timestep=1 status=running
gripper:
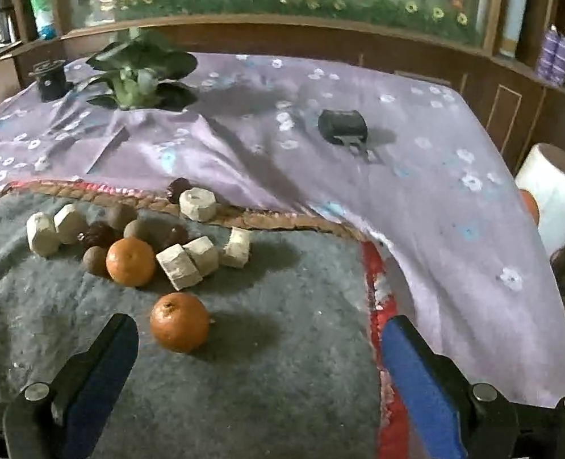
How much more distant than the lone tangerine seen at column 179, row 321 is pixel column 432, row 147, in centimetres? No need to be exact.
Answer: 21 centimeters
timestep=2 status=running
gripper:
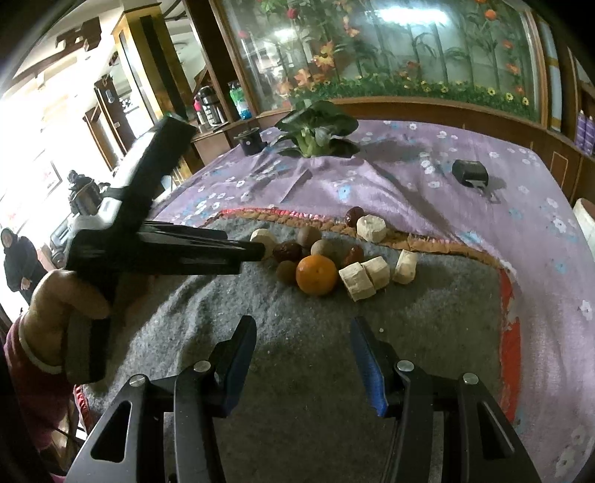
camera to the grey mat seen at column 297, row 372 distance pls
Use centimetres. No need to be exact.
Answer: 15 centimeters
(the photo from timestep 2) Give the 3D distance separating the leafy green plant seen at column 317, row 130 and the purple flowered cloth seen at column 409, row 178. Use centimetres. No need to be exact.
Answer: 17 centimeters
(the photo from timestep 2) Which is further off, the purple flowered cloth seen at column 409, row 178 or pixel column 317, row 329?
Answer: the purple flowered cloth seen at column 409, row 178
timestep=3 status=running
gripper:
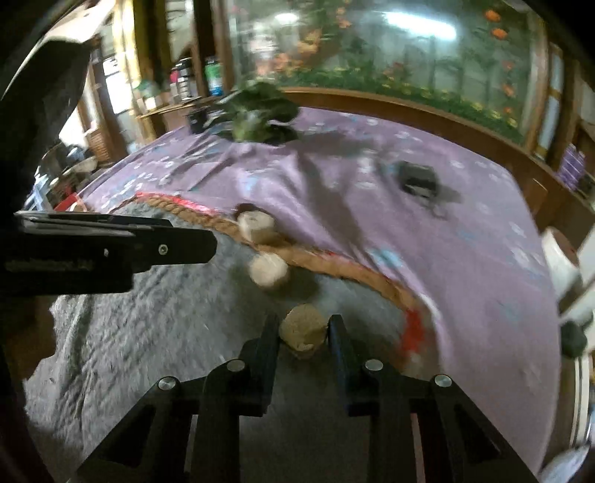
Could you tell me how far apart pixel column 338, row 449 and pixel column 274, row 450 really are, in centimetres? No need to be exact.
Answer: 3 centimeters
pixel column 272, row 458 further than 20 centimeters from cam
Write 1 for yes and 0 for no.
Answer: 0
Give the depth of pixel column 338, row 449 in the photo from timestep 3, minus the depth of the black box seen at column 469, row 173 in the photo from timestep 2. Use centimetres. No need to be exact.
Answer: -14 centimeters
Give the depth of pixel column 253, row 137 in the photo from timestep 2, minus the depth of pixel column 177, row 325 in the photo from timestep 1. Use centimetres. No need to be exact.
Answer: 34 centimeters
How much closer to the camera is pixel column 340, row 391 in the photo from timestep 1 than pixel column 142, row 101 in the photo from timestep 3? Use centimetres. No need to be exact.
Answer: 108 centimeters
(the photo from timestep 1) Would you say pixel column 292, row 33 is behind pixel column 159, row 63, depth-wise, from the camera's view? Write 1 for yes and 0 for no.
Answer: 1
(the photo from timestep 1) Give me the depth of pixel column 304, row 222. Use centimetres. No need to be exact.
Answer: 26 centimeters
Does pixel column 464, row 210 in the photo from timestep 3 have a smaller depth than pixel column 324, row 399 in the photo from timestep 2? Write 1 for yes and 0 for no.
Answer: 0
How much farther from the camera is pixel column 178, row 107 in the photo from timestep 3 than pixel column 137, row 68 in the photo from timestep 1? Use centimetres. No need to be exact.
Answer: 76 centimeters
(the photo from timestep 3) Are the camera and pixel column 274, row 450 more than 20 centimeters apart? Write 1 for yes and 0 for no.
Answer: 0
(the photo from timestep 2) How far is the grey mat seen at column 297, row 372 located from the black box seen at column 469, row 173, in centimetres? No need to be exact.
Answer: 32 centimeters
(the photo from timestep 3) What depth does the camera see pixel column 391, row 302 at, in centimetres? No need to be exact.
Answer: 13 centimeters
